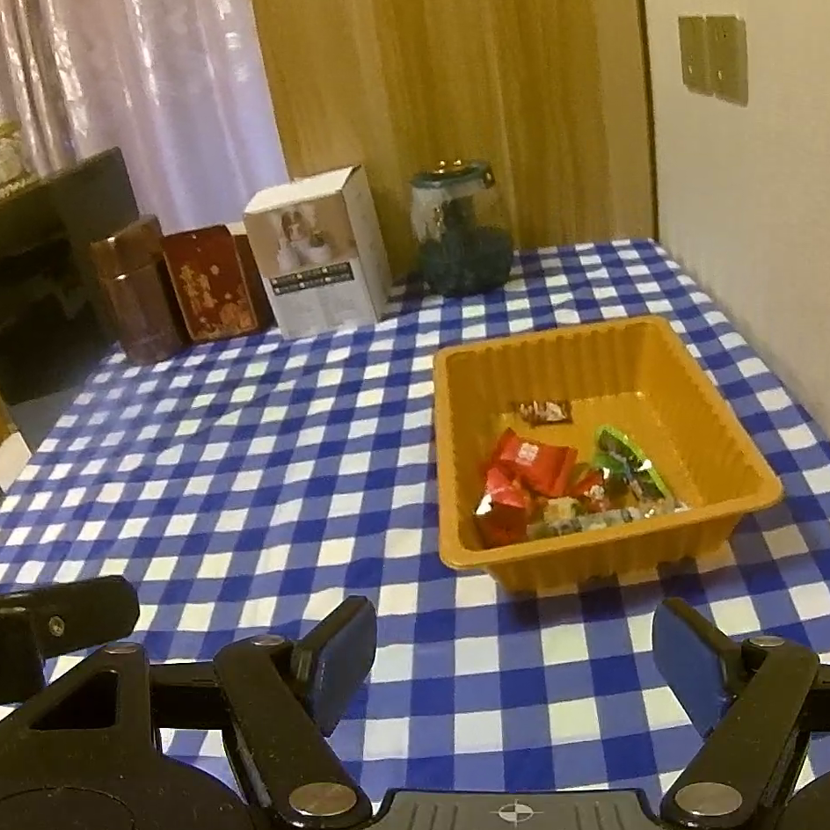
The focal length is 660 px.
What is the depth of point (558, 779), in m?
0.324
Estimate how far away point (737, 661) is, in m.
0.092
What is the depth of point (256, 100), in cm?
143.5
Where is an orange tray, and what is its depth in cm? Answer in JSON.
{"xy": [626, 373], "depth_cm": 60.5}
